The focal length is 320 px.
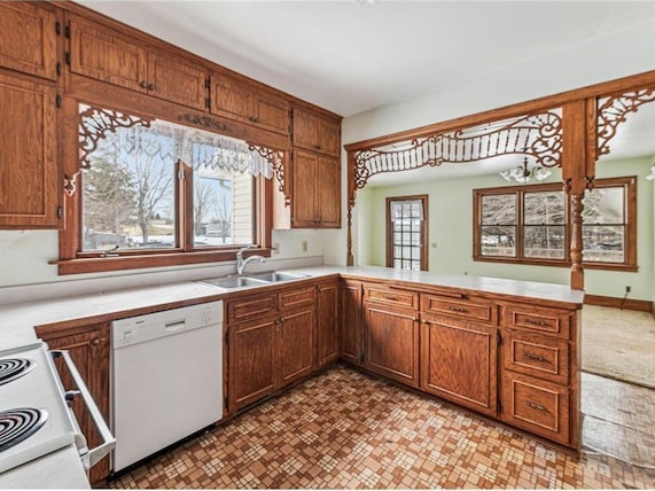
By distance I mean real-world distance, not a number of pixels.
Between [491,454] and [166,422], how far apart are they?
1.91 meters

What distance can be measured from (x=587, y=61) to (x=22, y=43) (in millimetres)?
3292

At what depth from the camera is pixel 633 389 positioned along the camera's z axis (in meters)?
2.75

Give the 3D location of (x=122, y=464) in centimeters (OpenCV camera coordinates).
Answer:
(-109, 116, 170)

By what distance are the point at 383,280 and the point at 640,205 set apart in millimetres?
5155

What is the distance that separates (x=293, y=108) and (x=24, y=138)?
2004mm

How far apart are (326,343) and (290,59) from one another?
234cm

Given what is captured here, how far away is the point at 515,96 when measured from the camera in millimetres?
2451

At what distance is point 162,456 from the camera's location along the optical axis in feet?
6.16

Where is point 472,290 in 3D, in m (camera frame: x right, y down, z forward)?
(1.01, 0.32, 2.29)

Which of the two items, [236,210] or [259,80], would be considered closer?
[259,80]

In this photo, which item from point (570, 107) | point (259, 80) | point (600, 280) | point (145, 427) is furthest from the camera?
point (600, 280)

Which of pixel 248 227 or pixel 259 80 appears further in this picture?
pixel 248 227

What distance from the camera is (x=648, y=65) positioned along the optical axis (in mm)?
1978

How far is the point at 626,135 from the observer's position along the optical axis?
3.98m

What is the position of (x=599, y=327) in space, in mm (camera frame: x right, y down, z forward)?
(3645, 1101, 4440)

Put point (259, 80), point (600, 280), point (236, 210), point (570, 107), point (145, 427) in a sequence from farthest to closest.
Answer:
point (600, 280) → point (236, 210) → point (259, 80) → point (570, 107) → point (145, 427)

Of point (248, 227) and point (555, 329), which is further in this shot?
point (248, 227)

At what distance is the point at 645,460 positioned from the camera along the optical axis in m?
1.90

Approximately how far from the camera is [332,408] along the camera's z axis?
2402 millimetres

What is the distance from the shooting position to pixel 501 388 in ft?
7.21

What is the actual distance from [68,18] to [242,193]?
1697mm

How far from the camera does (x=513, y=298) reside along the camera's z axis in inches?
83.9
